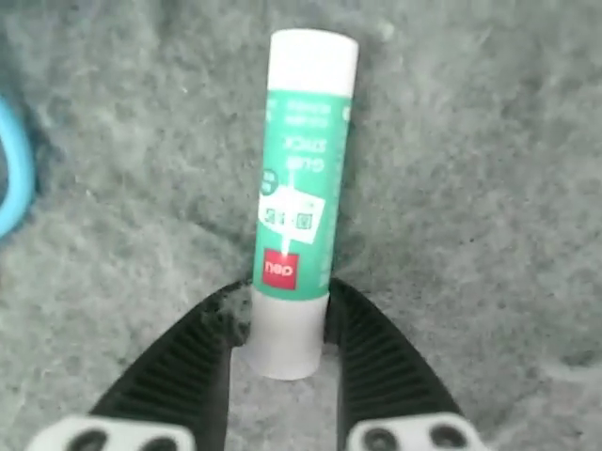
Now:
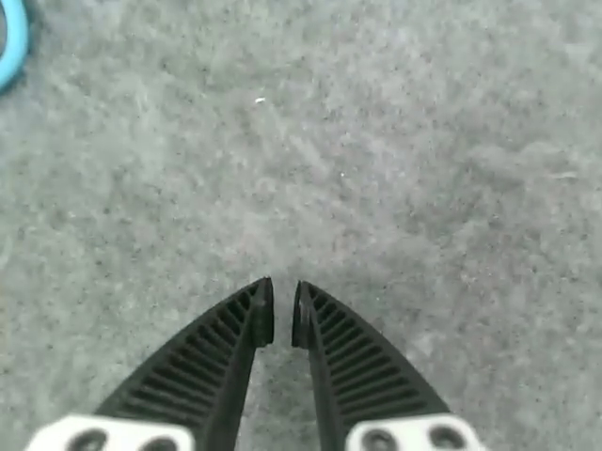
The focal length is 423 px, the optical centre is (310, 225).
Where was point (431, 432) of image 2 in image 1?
on the gripper
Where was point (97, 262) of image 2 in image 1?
hidden
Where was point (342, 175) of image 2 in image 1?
hidden
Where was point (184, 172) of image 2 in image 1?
hidden
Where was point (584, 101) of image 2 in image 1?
out of view
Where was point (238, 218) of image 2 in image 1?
[259, 384]
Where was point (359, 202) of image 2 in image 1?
hidden
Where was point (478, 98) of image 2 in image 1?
[565, 284]
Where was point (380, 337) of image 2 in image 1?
on the gripper
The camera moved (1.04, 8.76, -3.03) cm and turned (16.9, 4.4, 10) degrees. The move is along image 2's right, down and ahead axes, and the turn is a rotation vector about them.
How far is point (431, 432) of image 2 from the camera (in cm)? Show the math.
In image 1: it moves with the camera, so can't triangulate
Depth by eye: about 7.4 cm
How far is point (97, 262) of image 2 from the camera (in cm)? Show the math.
In image 1: hidden, so can't triangulate
Depth by eye: about 13.0 cm
